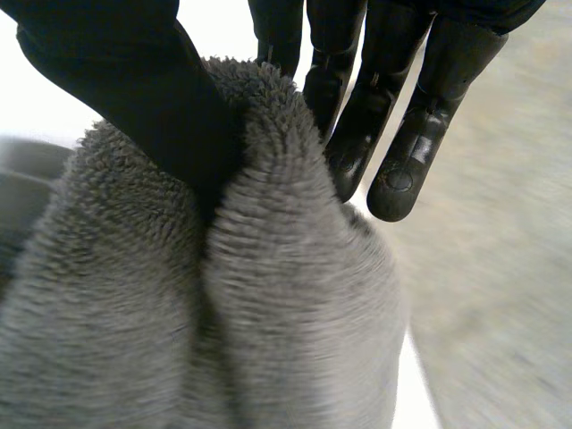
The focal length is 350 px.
Depth reading at the spot at column 472, row 377? Use a full sentence. Answer: The image puts the spot at column 472, row 377 at a depth of 54.9 cm.
Checking: how far is the spot at column 557, row 96 from my camera right now? Use a full sentence. Answer: The range from the camera to the spot at column 557, row 96 is 62.0 cm.
Checking: how far is the spot at column 469, row 318 from the spot at column 472, row 377? Use a full sentence. Answer: From the spot at column 469, row 318 to the spot at column 472, row 377 it is 9.0 cm.
Judging from the image, how far is the spot at column 472, row 280 from the spot at column 465, row 402? Use a full sentence. Answer: distance from the spot at column 472, row 280 to the spot at column 465, row 402 is roughly 19.2 cm
